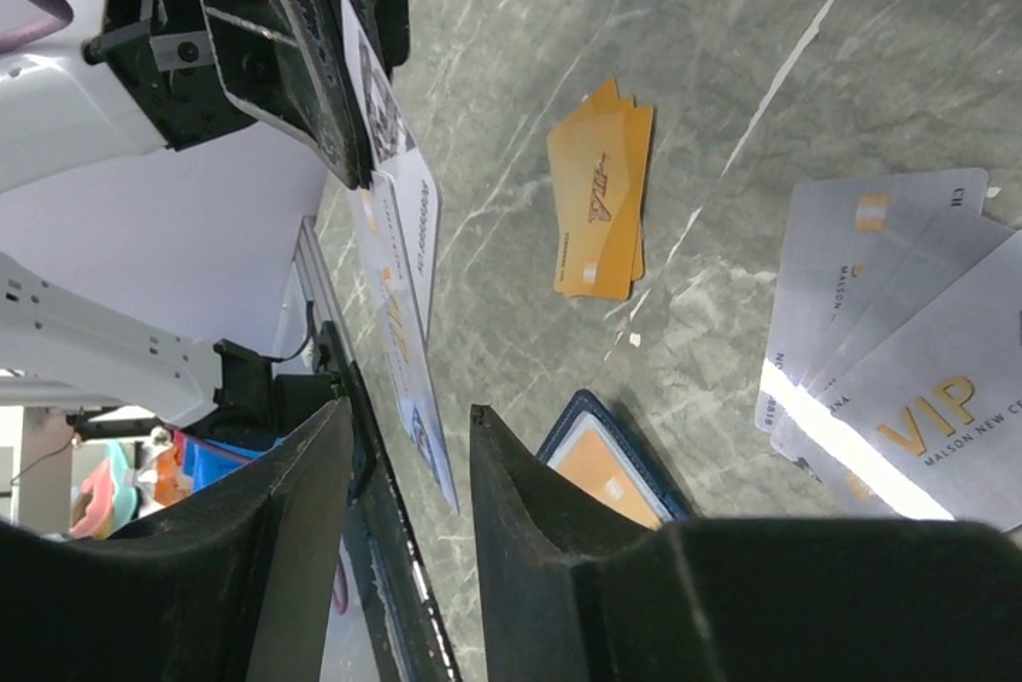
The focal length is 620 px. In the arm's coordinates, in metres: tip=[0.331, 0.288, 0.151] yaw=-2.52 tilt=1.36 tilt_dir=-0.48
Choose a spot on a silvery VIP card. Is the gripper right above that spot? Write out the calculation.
Silvery VIP card: pixel (839, 206)
Going straight down, the gripper lands at: (779, 426)
Error right in the picture ≈ 0.029 m
Error up in the picture ≈ 0.068 m
Picture right, in the arm's axes = (cos(yaw), sin(yaw)) = (cos(-2.52), sin(-2.52)) = (-0.813, -0.582)
Picture up, in the arm's axes = (-sin(yaw), cos(yaw)) = (0.582, -0.813)
Move = error right × picture right + error up × picture up = 0.029 × (-0.813, -0.582) + 0.068 × (0.582, -0.813) = (0.016, -0.072) m
Goal = tip + move = (0.331, 0.288) + (0.016, -0.072) = (0.347, 0.216) m
Distance to move = √(0.016² + (-0.072)²) = 0.074 m
Lined up (within 0.02 m)? 0.074 ≥ 0.02, so no
